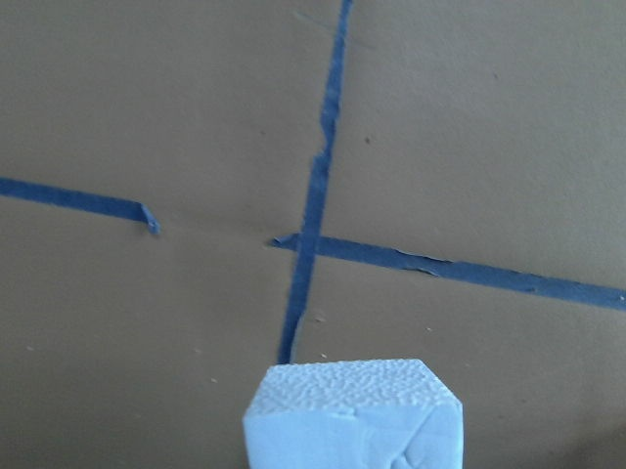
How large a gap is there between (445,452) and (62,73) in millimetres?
263

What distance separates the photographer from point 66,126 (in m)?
0.24

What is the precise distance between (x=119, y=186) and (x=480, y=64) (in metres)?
0.20

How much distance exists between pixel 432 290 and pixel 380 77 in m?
0.11

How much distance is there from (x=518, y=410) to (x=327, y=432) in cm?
16.3

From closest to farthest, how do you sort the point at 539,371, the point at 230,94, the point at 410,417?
the point at 410,417 → the point at 539,371 → the point at 230,94

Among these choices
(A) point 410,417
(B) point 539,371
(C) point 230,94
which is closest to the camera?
(A) point 410,417

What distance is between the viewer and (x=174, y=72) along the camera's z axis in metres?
0.24

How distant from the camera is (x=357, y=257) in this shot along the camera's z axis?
0.753 feet

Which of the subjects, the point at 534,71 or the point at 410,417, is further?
the point at 534,71

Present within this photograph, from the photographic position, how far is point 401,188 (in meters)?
0.23

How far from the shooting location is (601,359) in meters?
0.22

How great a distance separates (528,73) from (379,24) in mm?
81

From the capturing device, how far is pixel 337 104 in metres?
0.24

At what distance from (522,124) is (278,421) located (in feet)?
0.65

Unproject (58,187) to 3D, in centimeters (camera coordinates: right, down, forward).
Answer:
(-13.8, -2.5, 24.3)

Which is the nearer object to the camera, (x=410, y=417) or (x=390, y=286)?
(x=410, y=417)

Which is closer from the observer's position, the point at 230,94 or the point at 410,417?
the point at 410,417

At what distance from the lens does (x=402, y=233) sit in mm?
229

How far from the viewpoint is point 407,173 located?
0.23 metres

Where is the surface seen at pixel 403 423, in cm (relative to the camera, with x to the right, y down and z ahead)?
(1.9, 4.0, 9.5)

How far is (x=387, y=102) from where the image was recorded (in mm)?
234

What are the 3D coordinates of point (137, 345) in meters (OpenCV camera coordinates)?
(-0.091, 0.058, 0.234)
